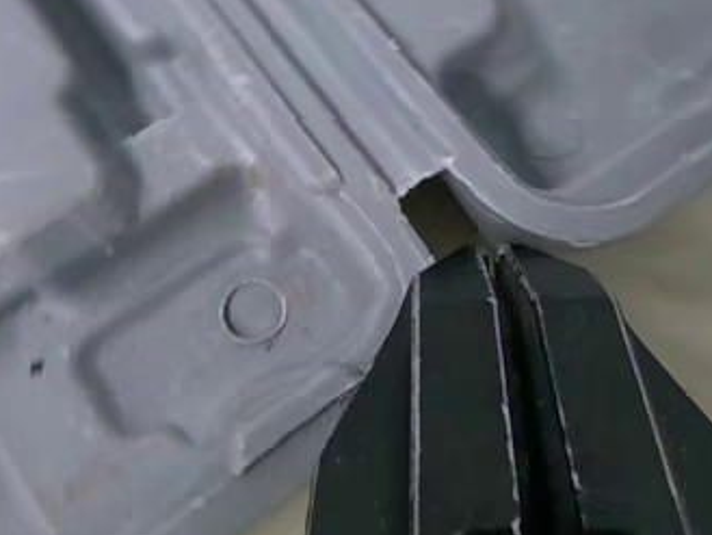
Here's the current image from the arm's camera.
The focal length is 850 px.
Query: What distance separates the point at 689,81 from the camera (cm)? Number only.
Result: 10.7
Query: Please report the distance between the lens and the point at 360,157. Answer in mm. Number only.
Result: 102
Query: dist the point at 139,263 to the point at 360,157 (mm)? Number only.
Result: 31
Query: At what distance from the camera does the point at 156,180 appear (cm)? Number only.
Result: 10.6
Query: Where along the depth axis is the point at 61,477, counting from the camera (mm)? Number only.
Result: 101
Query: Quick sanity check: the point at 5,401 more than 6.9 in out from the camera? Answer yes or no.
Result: no
